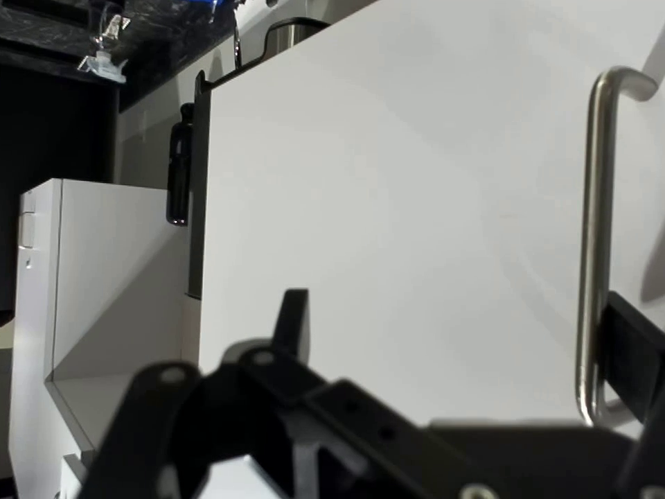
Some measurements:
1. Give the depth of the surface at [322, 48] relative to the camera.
0.32 m
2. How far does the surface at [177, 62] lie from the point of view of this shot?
1.51 m
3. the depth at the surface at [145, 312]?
1.31 m
